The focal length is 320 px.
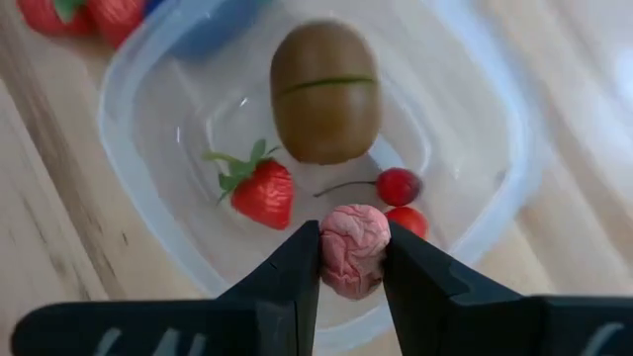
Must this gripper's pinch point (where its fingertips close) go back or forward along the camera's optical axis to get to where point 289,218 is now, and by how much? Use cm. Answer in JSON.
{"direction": "forward", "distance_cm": 5.8}

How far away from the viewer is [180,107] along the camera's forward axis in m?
0.185

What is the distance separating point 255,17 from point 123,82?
0.086 meters

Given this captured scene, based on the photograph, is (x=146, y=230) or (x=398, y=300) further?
(x=146, y=230)

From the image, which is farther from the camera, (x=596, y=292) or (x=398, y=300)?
(x=596, y=292)

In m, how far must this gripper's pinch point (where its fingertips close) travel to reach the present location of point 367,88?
0.074

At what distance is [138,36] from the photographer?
17.3cm

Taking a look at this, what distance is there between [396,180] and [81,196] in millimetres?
175

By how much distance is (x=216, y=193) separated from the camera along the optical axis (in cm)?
18.2

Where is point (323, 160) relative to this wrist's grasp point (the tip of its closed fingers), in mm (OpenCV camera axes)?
(-10, -28, 48)

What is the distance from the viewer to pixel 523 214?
188 mm

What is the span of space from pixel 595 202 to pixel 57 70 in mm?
325

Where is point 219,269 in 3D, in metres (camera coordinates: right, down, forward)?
(-0.058, 0.050, 0.178)

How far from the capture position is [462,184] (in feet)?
0.616

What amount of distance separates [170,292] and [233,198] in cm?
6.7

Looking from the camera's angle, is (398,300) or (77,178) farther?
(77,178)

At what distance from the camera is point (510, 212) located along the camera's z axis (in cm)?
18.8

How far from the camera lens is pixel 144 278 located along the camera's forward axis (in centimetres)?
17.5

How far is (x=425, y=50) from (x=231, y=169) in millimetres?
135

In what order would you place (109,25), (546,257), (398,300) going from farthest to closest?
(546,257) > (109,25) > (398,300)

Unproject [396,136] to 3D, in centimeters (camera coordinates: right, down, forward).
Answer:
(4.3, -2.5, 18.8)

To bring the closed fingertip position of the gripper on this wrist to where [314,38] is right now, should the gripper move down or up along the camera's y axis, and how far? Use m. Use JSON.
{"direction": "up", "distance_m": 0.083}

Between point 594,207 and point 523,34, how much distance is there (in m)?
0.114

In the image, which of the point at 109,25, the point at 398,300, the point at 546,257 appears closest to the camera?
the point at 398,300

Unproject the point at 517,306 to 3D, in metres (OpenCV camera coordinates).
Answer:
(0.024, 0.016, 0.040)

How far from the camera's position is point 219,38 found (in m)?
0.181

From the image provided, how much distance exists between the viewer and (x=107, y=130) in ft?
0.595
